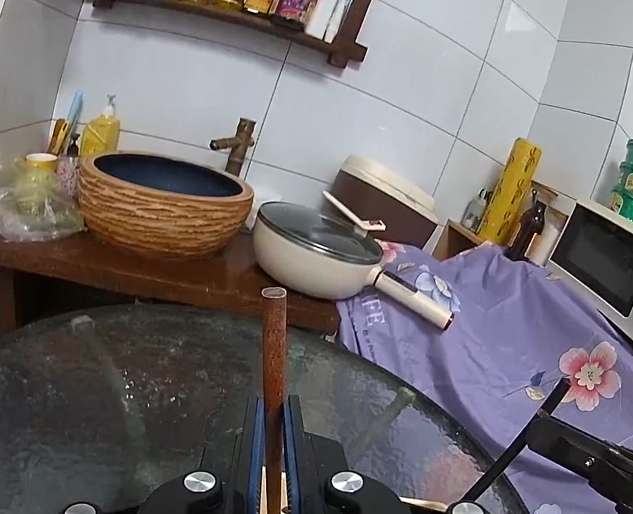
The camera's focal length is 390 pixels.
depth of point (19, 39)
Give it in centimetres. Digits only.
53.1
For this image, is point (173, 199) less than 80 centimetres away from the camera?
yep
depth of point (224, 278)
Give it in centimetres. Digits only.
74.0
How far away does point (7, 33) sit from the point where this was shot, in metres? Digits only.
0.474
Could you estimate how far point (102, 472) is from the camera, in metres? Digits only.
0.283
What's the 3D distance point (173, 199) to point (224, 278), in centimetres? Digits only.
19.1
